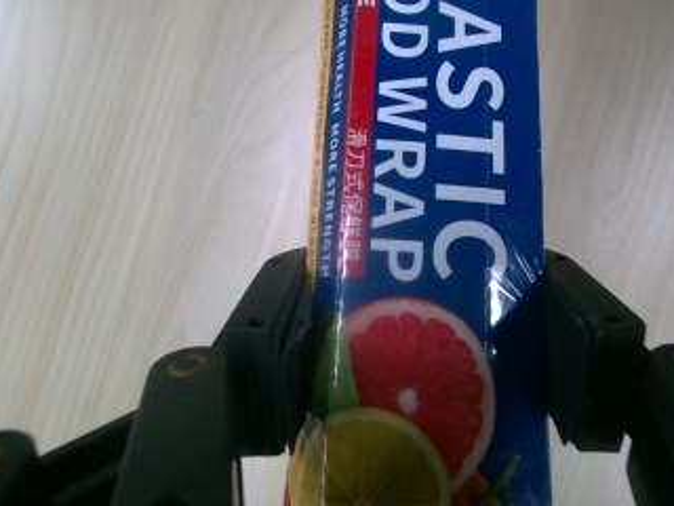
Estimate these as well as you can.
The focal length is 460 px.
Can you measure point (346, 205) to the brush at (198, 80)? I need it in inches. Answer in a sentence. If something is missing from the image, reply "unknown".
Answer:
unknown
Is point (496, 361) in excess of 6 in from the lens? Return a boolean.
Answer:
False
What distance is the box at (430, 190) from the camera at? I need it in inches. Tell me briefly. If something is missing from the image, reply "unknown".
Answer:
Depth: 3.3 in.
